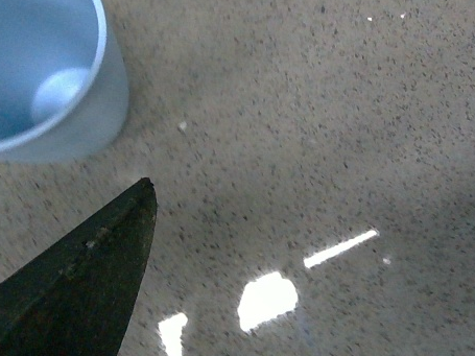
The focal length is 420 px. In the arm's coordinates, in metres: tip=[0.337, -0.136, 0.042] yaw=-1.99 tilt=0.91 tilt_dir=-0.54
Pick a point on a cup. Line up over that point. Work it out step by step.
Cup: pixel (41, 81)
Going straight down, the gripper lands at: (262, 246)
Gap right in the picture ~ -0.128 m
Gap up in the picture ~ 0.082 m
Picture right, in the arm's axes = (cos(yaw), sin(yaw)) = (cos(-1.99), sin(-1.99)) = (-0.407, -0.913)
Picture up, in the arm's axes = (-sin(yaw), cos(yaw)) = (0.913, -0.407)
Move = gap right * picture right + gap up * picture up = -0.128 * (-0.407, -0.913) + 0.082 * (0.913, -0.407) = (0.127, 0.083) m
Target = tip + move = (0.337, -0.136) + (0.127, 0.083) = (0.464, -0.053) m
Length of the move = sqrt(0.127**2 + 0.083**2) = 0.152 m
Lined up to begin with (within 0.02 m)? 0.152 >= 0.02, so no
